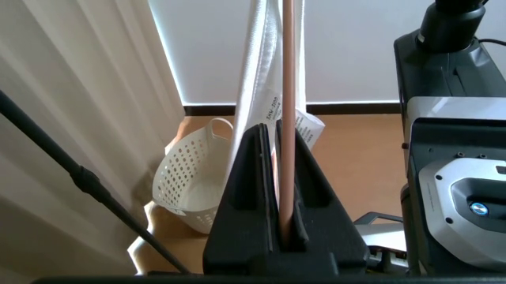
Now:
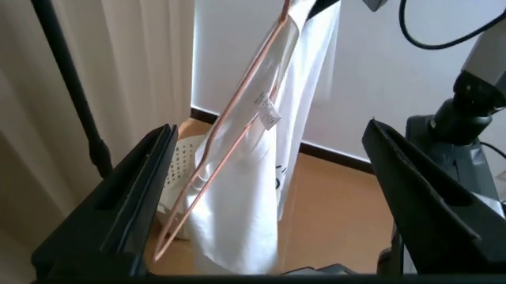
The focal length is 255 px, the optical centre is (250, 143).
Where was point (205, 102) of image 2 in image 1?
[196, 96]
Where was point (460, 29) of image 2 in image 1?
out of view
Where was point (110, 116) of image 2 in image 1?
[99, 139]
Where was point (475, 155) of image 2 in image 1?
[476, 55]
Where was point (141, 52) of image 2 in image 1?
[108, 66]
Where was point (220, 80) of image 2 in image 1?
[202, 69]
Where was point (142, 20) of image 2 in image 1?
[95, 33]
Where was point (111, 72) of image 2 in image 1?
[83, 96]
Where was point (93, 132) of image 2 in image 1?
[68, 161]
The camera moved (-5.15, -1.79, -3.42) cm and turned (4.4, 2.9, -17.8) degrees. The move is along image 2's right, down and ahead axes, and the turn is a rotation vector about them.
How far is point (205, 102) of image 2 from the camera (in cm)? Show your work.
Same point in image 1: (196, 96)
Lens distortion: small
With the camera's turn undone = (196, 96) rotated by (-4.4, -2.9, 17.8) degrees = (197, 99)
Parallax in x = 197 - 205 = -8 px, too small to triangulate
Depth ≈ 170.1 cm
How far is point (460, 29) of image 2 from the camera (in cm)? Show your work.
Same point in image 1: out of view, so can't triangulate
Depth ≈ 104.9 cm
